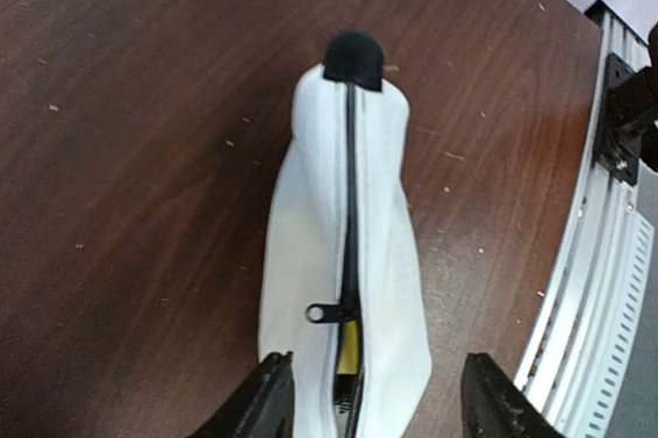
forward reach from fingertips to the white pouch: 4.9 cm
fingertip-to-white pouch lateral offset: Left 1.4 cm
